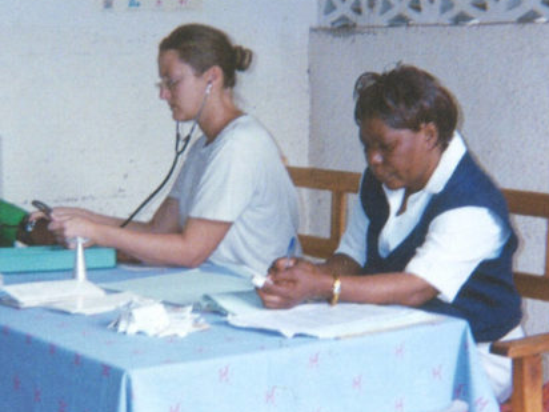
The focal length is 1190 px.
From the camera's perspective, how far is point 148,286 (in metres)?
2.67

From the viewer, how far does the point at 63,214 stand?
2941 millimetres

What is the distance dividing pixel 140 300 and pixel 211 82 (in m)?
0.98

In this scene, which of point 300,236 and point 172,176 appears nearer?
point 300,236

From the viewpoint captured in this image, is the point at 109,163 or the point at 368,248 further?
the point at 109,163

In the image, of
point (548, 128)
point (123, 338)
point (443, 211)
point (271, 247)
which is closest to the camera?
point (123, 338)

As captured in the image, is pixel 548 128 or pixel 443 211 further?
pixel 548 128

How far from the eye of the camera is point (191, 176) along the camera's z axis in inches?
132

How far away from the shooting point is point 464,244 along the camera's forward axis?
2.53 m

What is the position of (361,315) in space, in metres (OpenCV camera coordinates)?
(0.17, 0.21, 2.29)

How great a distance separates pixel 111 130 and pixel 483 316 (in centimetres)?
197

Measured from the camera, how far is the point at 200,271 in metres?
2.88

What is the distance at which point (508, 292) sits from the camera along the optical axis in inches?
107

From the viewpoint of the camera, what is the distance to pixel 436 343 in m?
2.28

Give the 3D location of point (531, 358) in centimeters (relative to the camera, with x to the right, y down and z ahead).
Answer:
(53, 32, 249)

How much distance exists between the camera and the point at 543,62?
3.92 meters

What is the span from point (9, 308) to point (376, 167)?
0.86 metres

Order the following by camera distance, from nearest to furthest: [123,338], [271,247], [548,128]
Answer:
1. [123,338]
2. [271,247]
3. [548,128]

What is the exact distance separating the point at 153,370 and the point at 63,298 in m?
0.62

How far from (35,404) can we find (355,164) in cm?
265

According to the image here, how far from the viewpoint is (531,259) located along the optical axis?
4119 mm

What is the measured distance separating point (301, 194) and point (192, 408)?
3.00 meters

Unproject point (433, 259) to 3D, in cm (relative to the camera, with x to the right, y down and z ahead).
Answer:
(33, 11, 250)
